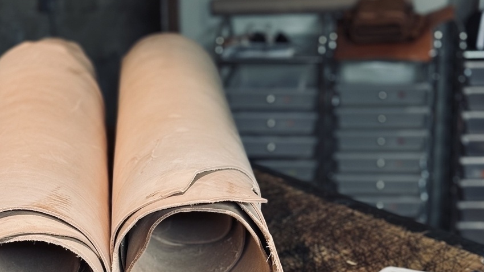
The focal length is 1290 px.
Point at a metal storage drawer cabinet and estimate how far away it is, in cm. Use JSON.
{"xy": [384, 116], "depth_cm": 368.5}
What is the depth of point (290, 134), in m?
3.79
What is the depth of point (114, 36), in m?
4.26
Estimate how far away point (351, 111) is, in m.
3.69
